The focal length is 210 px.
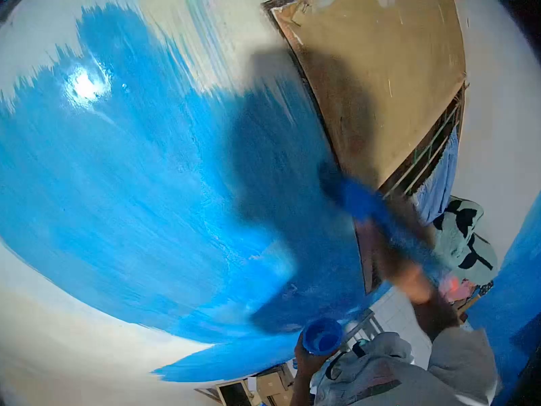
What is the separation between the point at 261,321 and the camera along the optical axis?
23.48 inches

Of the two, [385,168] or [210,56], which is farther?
[385,168]

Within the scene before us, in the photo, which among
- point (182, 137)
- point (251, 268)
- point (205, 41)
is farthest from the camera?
point (251, 268)

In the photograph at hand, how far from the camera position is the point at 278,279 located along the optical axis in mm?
466

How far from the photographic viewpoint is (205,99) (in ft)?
0.60

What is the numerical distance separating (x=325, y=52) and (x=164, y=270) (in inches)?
15.10

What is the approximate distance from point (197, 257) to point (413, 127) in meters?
0.53

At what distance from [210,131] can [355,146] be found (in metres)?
0.24

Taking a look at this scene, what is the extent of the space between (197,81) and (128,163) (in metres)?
0.11

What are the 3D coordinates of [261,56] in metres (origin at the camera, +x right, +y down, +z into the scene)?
(-0.007, -0.155, 0.180)

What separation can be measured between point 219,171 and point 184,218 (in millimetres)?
77

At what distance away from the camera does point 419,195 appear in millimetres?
615

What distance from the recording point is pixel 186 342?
466 millimetres

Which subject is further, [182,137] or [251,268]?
[251,268]

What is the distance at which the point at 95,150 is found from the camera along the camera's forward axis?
15.0cm

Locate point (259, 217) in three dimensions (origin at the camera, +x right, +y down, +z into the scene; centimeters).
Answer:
(-1.7, 2.2, 31.1)

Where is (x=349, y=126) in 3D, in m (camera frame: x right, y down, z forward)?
(0.123, -0.117, 0.290)

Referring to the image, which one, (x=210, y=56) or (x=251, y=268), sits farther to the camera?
(x=251, y=268)

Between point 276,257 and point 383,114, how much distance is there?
0.34 metres

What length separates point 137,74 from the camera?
0.14m

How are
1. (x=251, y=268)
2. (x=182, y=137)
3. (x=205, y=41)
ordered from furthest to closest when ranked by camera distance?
1. (x=251, y=268)
2. (x=182, y=137)
3. (x=205, y=41)

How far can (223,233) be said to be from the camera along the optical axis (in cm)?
29.7

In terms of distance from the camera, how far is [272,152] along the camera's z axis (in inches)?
10.14
